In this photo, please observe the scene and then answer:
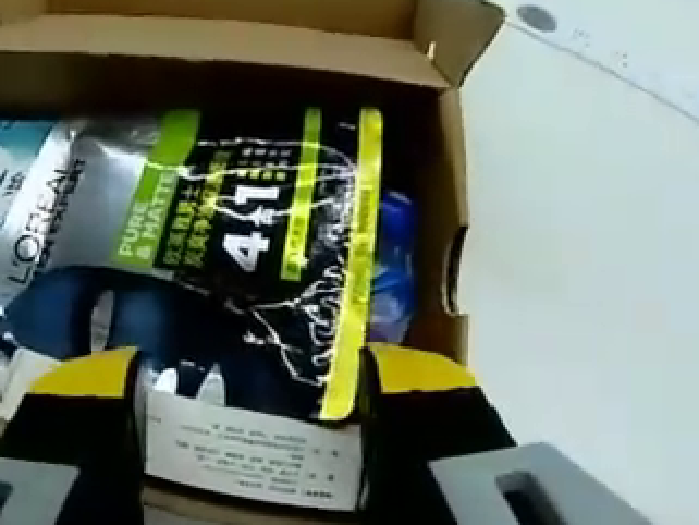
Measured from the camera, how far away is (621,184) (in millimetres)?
270

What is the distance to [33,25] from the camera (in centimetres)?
22.1

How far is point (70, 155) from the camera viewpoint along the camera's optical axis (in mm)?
177

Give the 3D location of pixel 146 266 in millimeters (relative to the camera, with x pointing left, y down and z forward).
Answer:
(72, 4, 155)

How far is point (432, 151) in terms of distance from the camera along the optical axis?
163mm

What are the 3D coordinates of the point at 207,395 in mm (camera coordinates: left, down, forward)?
(41, 43, 134)

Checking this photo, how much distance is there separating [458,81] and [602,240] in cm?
15.2

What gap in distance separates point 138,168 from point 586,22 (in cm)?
41.4

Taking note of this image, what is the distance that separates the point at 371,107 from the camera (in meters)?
0.175

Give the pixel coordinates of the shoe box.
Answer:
[205, 51]

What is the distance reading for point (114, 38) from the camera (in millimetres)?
192

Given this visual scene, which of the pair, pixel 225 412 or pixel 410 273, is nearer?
pixel 225 412

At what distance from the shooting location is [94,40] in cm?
18.5

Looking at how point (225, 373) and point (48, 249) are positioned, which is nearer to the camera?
point (225, 373)

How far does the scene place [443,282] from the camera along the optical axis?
0.139m

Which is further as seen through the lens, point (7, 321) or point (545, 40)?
point (545, 40)

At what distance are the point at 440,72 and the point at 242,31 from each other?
0.428ft

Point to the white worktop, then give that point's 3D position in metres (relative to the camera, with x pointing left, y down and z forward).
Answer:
[641,225], at (-0.192, -0.010, 0.256)

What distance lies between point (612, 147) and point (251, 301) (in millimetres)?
274

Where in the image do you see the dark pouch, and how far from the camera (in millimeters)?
(227,269), 154 millimeters
